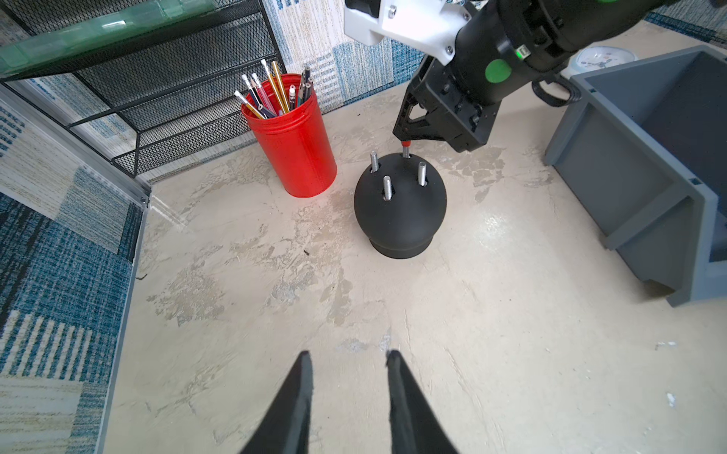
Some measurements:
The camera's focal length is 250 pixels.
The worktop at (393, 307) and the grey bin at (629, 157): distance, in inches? 11.7
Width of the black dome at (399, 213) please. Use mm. 109
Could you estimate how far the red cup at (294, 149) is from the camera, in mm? 369
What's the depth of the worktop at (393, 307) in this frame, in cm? 32.1
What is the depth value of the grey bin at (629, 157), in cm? 27.0
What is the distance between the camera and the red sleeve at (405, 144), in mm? 285
